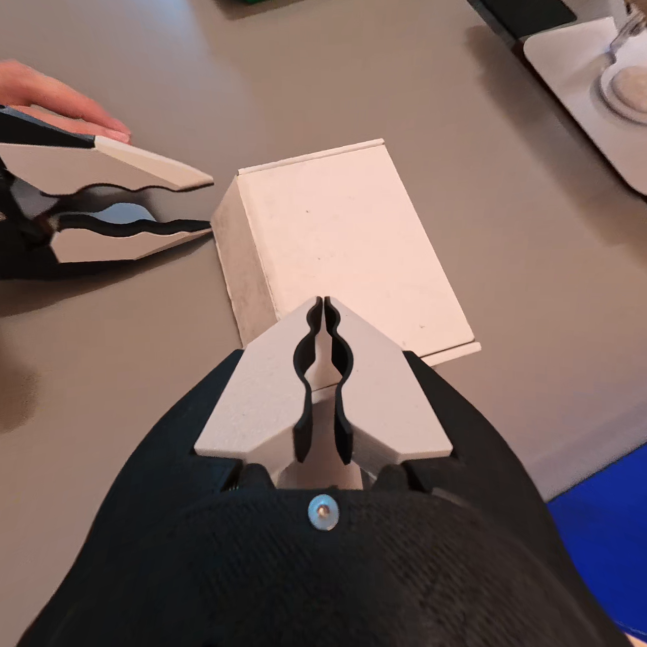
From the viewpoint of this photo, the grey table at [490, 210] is 0.24 m away.
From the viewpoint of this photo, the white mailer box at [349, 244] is 0.16 m away.
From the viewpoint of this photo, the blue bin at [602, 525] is 0.14 m away.
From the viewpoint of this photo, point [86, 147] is 0.15 m away.
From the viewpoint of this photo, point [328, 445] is 0.19 m away.
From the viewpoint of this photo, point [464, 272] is 0.23 m away.
